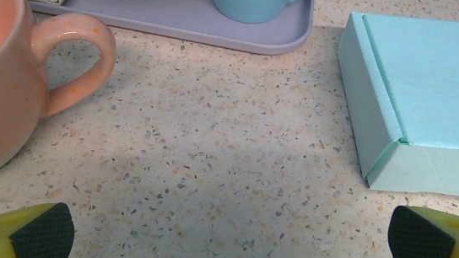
- The orange ceramic cup at pixel column 3, row 96, relative to the gripper: left side or right side?
- I'm going with left.
- how far r the fingers from the paper box at pixel column 420, row 75
(Unit: mm) A rough figure will do.
- 145 millimetres away.
